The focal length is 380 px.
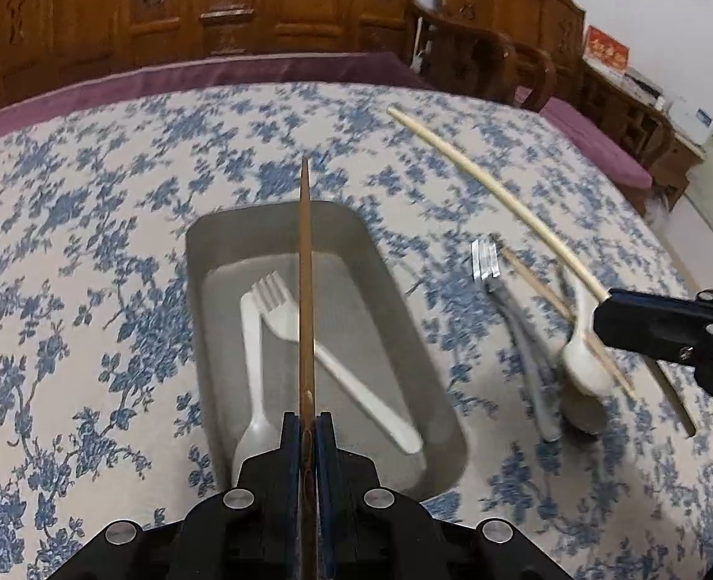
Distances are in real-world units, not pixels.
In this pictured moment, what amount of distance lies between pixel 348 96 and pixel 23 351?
1.780ft

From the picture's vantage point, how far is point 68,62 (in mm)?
777

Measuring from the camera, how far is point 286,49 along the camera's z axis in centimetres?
100.9

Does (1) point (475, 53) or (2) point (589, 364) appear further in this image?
(1) point (475, 53)

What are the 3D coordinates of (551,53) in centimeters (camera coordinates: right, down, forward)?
(82.7, -98.1, 118.9)

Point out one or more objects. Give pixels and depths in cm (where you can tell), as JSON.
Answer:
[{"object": "white spoon", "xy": [251, 379], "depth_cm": 22.3}, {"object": "grey tray", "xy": [202, 274]}, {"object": "dark brown chopstick", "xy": [306, 281], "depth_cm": 16.8}, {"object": "white fork", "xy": [333, 361], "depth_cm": 24.0}, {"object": "pale chopstick", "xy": [494, 188]}]

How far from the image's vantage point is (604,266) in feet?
1.29

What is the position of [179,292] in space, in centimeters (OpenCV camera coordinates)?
(-13.1, 0.0, 26.1)

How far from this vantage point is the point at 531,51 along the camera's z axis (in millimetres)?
721

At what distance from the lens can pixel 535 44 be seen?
1.16 metres

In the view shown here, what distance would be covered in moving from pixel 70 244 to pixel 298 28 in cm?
105.3

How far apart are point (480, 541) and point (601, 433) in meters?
0.26

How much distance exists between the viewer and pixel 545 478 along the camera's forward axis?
0.719 feet

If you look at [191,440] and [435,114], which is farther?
[435,114]

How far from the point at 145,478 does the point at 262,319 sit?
130 mm

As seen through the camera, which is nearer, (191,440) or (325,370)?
(191,440)

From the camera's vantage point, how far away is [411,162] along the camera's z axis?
17.03 inches

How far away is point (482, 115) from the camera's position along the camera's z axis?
0.60 m
